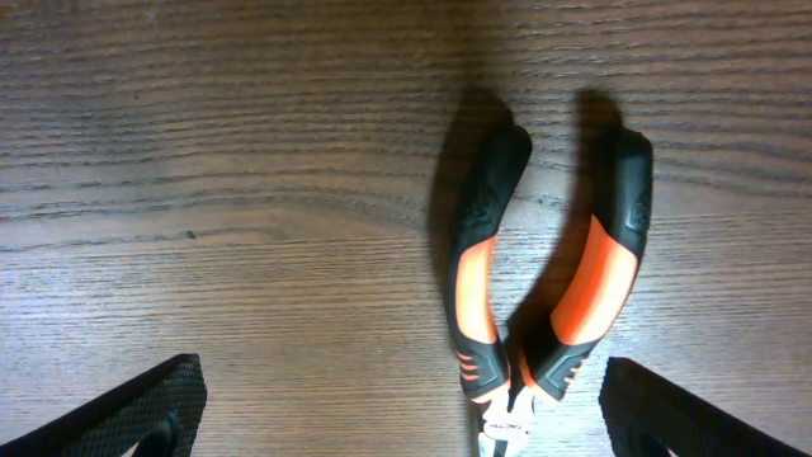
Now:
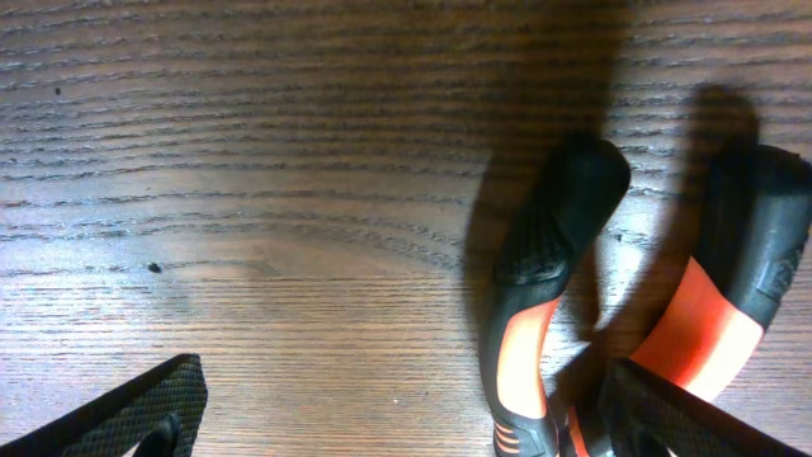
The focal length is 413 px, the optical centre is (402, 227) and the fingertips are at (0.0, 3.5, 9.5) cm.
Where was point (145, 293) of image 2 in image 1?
[181, 258]
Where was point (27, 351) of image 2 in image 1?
[73, 315]
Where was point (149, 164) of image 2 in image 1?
[195, 150]
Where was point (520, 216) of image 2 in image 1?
[466, 183]
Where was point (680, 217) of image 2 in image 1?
[580, 185]
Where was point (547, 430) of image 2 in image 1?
[498, 356]
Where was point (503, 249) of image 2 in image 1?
[455, 210]
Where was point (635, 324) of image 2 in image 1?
[562, 273]
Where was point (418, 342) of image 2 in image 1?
[397, 295]
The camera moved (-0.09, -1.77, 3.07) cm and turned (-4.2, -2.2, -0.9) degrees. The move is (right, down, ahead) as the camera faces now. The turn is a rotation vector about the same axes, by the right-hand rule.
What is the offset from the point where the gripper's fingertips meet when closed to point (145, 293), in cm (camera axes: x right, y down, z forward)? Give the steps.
Match in image 1: (181, 258)
Lens distortion: small
With the camera's turn undone = (181, 258) rotated by (4.2, 2.2, 0.9) degrees = (201, 224)
Parallax in y = 224 - 293 = -69 px
Pixels from centre = 224 - 227 = -3 px
Depth = (focal length * move down - pixels from centre * move ahead) / parallax = (413 * (-1.77) - (-3) * 3.07) / (-69) = (-731.01 - (-9.21)) / (-69) = -721.8 / (-69) = 10.5 cm
Right of the camera = (x - centre x) * depth / focal length = (145 - 402) * 10.5 / 413 = -6.5 cm
Down from the camera = (y - centre y) * depth / focal length = (293 - 227) * 10.5 / 413 = 1.7 cm
From the fingertips = (right, down, depth) - fingertips = (-6.5, 1.7, 10.5) - (0.0, 3.5, 9.5) = (-6.5, -1.8, 1.0) cm
Would the fingertips close on that exact spot? no
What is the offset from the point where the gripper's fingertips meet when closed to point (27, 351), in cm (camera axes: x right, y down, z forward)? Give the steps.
Match in image 1: (73, 315)
Lens distortion: small
With the camera's turn undone = (73, 315) rotated by (4.2, 2.2, 0.9) degrees = (101, 277)
Parallax in x = 101 - 27 = 74 px
Pixels from centre = 101 - 402 = -301 px
Depth = (focal length * move right - pixels from centre * move ahead) / parallax = (413 * (-0.09) - (-301) * 3.07) / 74 = (-37.17 - (-924.07)) / 74 = 886.9 / 74 = 12.0 cm
Right of the camera = (x - centre x) * depth / focal length = (27 - 402) * 12.0 / 413 = -10.9 cm
Down from the camera = (y - centre y) * depth / focal length = (351 - 227) * 12.0 / 413 = 3.6 cm
From the fingertips = (right, down, depth) - fingertips = (-10.9, 3.6, 12.0) - (0.0, 3.5, 9.5) = (-10.9, 0.1, 2.5) cm
Would the fingertips close on that exact spot? no
